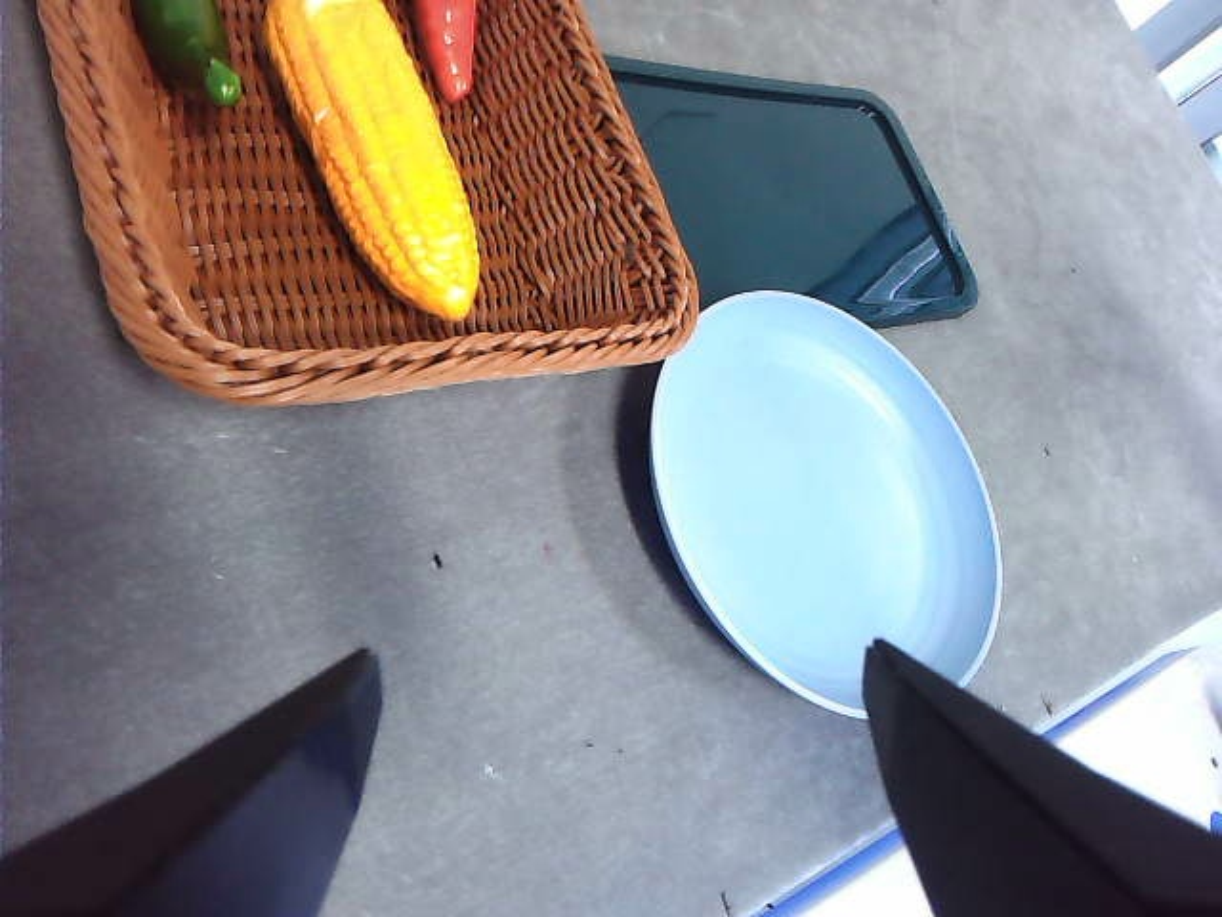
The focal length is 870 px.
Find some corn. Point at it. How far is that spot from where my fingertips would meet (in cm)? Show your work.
Where the fingertips would meet: pixel (632, 667), depth ≈ 12.3 cm
Corn: pixel (377, 144), depth ≈ 29.4 cm
Forward = object depth − fingertip depth = 29.4 − 12.3 = 17.1 cm
Right of the fingertips ≈ -8.5 cm
Down from the fingertips ≈ -13.6 cm
Total distance = √(forward² + right² + down²) = √(17.1² + (-8.5)² + (-13.6)²) = 23.4 cm
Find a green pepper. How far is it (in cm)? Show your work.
Position in the image: (188, 39)
Edges: (154, 62), (226, 38)
Apparent size = √((226 − 154)² + (62 − 38)²) = 76 px
Actual size ≈ 2.6 cm
Distance = focal length × actual size ÷ apparent size = 870 × 2.6 ÷ 76 = 29.8 cm
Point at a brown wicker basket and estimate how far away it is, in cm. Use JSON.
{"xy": [155, 287], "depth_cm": 22.8}
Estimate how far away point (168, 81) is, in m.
0.307
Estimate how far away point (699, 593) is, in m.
0.338
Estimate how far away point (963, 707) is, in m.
0.098
